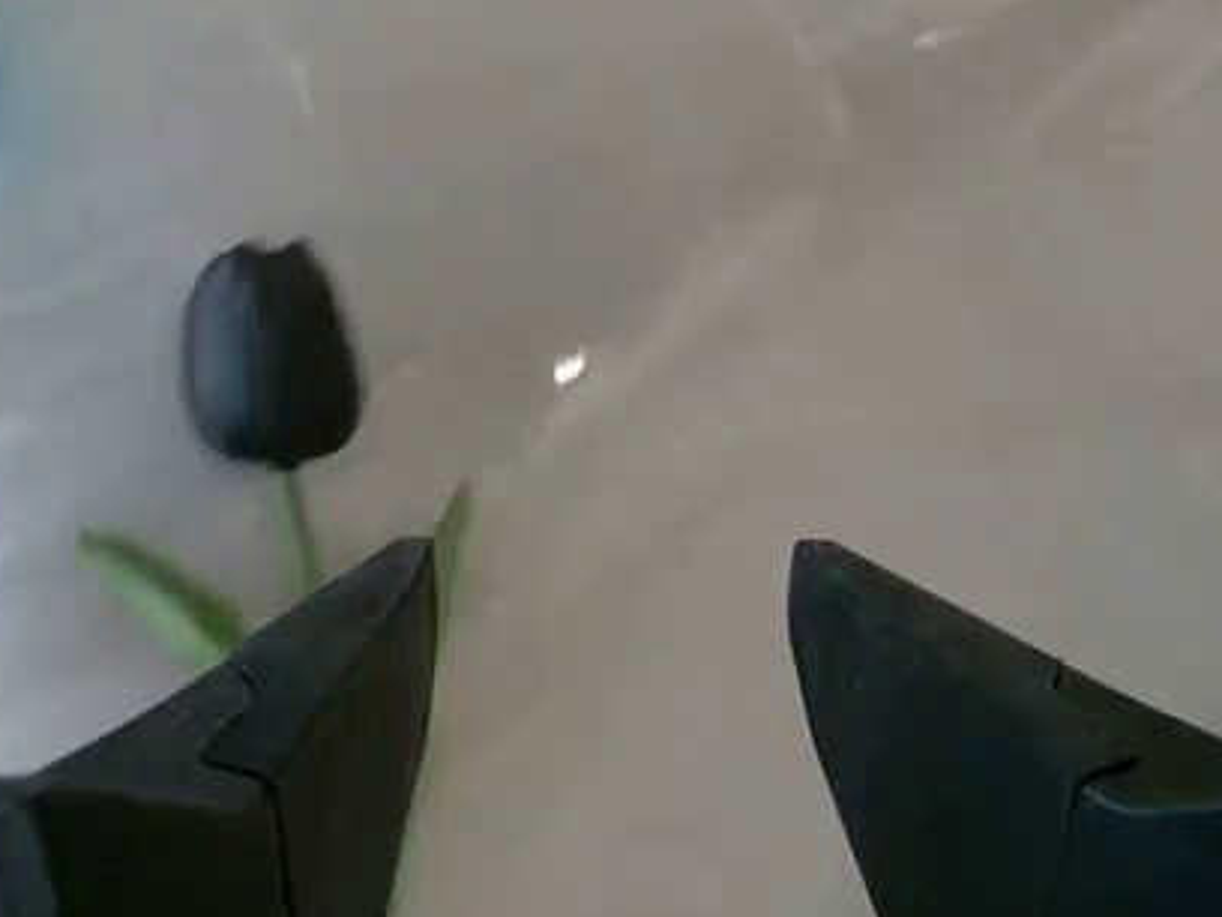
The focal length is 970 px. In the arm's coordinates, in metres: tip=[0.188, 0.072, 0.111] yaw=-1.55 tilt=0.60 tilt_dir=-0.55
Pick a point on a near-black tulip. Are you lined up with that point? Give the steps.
Near-black tulip: pixel (274, 388)
Where the gripper would land if it went straight down: (401, 579)
Offset right in the picture: about -0.032 m
Offset up in the picture: about 0.038 m
Picture right, in the arm's axes = (cos(yaw), sin(yaw)) = (cos(-1.55), sin(-1.55)) = (0.021, -1.000)
Picture up, in the arm's axes = (-sin(yaw), cos(yaw)) = (1.000, 0.021)
Move = offset right * picture right + offset up * picture up = -0.032 * (0.021, -1.000) + 0.038 * (1.000, 0.021) = (0.037, 0.033) m
New position = tip + move = (0.188, 0.072) + (0.037, 0.033) = (0.225, 0.105) m
Length of the move = sqrt(0.037^2 + 0.033^2) = 0.050 m
Lined up (within 0.02 m)? 0.050 >= 0.02, so no
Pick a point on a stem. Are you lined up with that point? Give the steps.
Stem: pixel (306, 558)
Where the gripper would land if it went straight down: (401, 579)
Offset right in the picture: about -0.022 m
Offset up in the picture: about 0.005 m
Picture right, in the arm's axes = (cos(yaw), sin(yaw)) = (cos(-1.55), sin(-1.55)) = (0.021, -1.000)
Picture up, in the arm's axes = (-sin(yaw), cos(yaw)) = (1.000, 0.021)
Move = offset right * picture right + offset up * picture up = -0.022 * (0.021, -1.000) + 0.005 * (1.000, 0.021) = (0.005, 0.022) m
New position = tip + move = (0.188, 0.072) + (0.005, 0.022) = (0.193, 0.094) m
Length of the move = sqrt(0.005^2 + 0.022^2) = 0.023 m
Lined up (within 0.02 m)? 0.023 >= 0.02, so no
